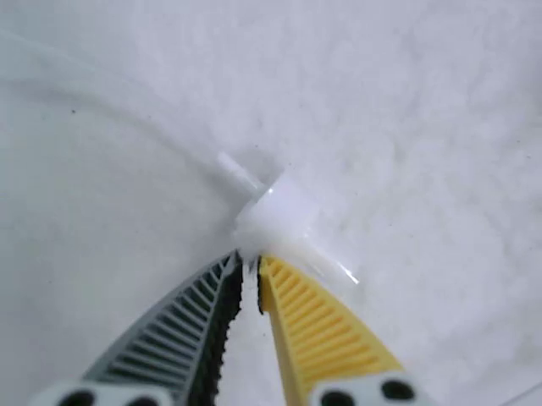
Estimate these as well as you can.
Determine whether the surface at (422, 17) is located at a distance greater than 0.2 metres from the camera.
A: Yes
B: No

B

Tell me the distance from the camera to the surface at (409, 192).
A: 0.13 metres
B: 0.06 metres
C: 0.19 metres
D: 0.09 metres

A

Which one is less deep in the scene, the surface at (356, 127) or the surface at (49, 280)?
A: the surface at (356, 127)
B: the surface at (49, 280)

A

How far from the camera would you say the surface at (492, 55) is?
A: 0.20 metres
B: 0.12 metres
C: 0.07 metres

B

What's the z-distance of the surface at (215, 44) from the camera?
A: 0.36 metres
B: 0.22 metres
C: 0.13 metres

C

